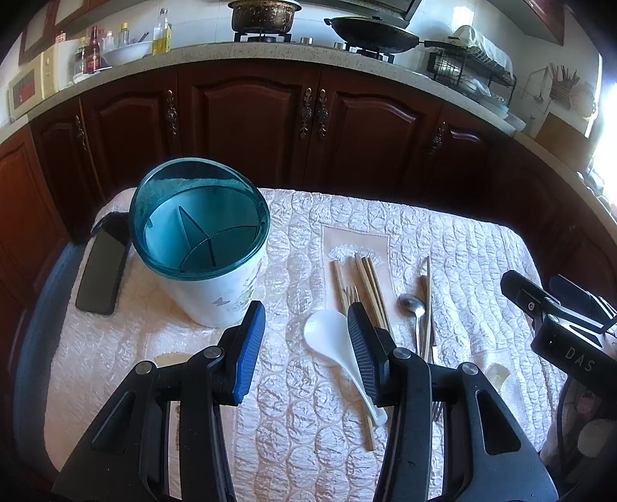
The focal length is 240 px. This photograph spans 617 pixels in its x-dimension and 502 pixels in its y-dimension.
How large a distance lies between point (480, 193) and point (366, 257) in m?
0.87

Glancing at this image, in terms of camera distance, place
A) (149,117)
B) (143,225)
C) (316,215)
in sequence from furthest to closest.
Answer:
1. (149,117)
2. (316,215)
3. (143,225)

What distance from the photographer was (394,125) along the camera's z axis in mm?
623

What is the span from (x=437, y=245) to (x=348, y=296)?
0.18 m

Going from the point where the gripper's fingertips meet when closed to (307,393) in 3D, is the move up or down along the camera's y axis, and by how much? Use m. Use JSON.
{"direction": "down", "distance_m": 0.102}

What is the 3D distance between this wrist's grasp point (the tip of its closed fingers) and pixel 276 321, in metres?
0.13

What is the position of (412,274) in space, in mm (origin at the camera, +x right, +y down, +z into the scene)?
(159, 32, 325)

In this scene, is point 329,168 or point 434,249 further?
point 329,168

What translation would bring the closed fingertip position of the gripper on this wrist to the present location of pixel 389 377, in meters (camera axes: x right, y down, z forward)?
(0.029, 0.008, -0.061)

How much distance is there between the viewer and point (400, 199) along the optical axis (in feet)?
2.73

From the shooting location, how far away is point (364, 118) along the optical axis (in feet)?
2.00

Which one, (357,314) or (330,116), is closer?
(357,314)

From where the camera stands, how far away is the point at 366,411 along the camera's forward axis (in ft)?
0.63

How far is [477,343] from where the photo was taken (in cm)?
25.0

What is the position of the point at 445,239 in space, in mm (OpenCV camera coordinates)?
(233, -22, 346)

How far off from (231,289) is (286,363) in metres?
0.10

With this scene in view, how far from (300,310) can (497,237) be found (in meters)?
0.42

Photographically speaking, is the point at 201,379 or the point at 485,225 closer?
the point at 201,379

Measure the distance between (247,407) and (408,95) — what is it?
798 millimetres

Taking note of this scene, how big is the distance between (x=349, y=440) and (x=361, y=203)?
0.31 metres

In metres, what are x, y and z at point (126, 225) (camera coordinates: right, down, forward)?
(-0.264, -0.040, 0.276)

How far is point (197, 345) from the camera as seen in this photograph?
0.22 meters

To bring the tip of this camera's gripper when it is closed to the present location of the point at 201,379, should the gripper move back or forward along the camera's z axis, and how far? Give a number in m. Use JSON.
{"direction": "back", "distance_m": 0.067}

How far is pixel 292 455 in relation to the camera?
0.15 meters

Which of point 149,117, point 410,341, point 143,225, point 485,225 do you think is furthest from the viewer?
point 149,117

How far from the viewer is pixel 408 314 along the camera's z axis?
11.04 inches

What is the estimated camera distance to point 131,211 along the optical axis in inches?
6.05
